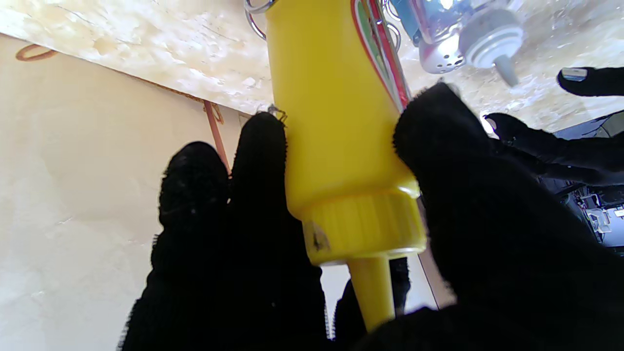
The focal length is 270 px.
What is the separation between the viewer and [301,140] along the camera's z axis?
98mm

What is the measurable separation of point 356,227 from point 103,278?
0.20m

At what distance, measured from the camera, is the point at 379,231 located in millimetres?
82

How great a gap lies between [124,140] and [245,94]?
14.5 cm

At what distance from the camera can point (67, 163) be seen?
0.667 ft

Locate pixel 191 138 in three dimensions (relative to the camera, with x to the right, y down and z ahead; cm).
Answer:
(-12.4, -4.0, 30.3)

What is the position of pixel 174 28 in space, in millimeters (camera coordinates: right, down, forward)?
(-106, -123, 224)

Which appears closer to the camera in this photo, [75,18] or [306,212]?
[306,212]

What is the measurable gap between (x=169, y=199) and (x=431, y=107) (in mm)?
82

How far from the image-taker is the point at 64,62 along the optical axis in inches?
9.07

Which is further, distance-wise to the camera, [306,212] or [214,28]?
[214,28]

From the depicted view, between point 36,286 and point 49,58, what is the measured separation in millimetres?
185

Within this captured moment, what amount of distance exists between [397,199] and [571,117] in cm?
76.4

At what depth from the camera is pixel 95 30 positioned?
0.21m

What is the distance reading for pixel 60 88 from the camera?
0.722 ft

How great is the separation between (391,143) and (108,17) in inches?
9.56

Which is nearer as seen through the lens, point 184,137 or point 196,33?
point 196,33

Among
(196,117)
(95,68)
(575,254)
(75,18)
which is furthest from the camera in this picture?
(196,117)

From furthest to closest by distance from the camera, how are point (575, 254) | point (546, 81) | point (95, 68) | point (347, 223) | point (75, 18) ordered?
point (546, 81) > point (95, 68) > point (75, 18) > point (347, 223) > point (575, 254)

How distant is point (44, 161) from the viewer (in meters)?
0.19

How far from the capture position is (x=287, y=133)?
4.09 inches

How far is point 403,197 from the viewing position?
0.282 ft

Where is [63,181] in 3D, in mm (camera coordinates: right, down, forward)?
(-177, 6, 197)
